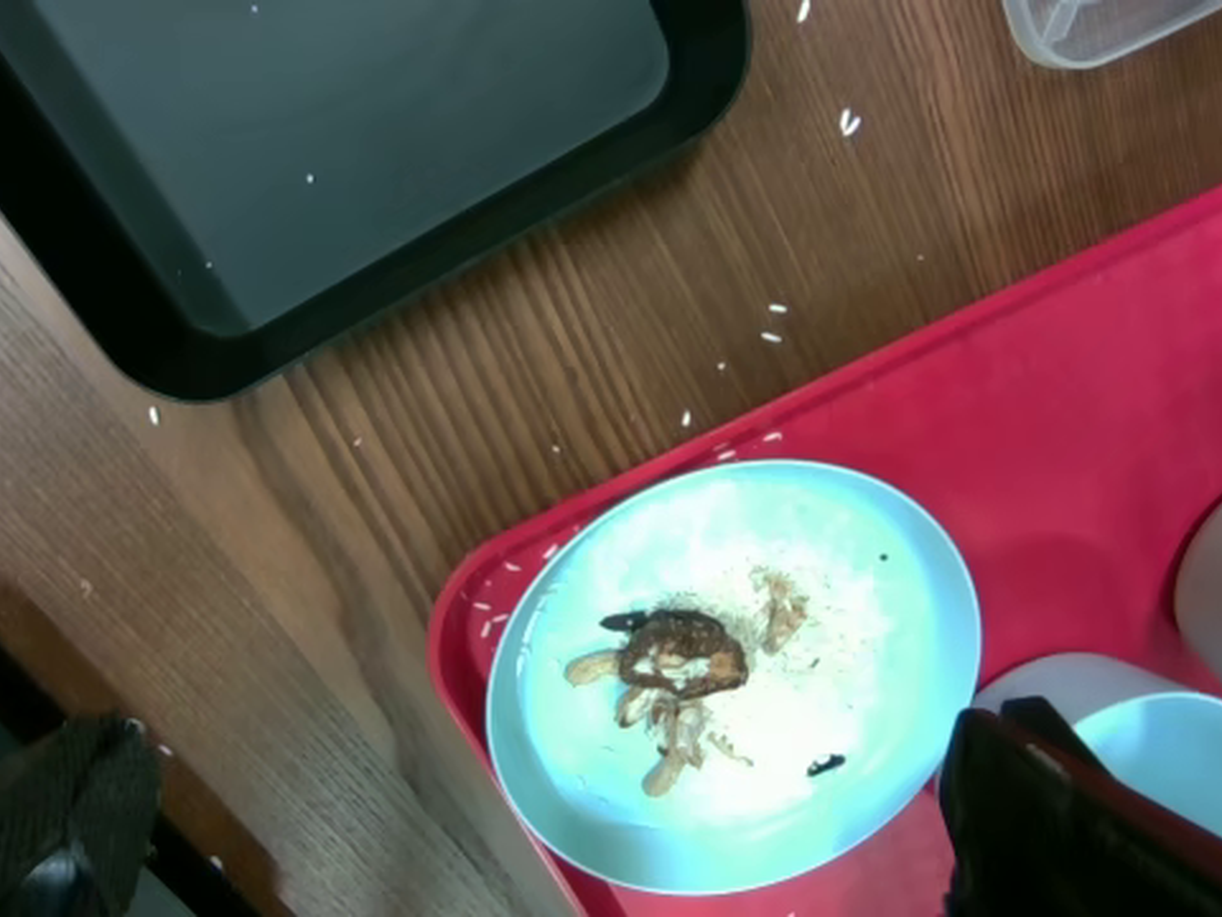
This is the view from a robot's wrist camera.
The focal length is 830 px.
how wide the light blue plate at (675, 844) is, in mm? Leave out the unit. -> 184
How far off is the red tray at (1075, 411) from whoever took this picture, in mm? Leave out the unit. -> 303
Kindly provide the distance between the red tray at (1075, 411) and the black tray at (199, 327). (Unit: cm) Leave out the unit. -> 30.6
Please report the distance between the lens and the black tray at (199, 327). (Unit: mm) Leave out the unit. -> 252
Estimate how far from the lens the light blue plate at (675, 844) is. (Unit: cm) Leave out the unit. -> 33.2
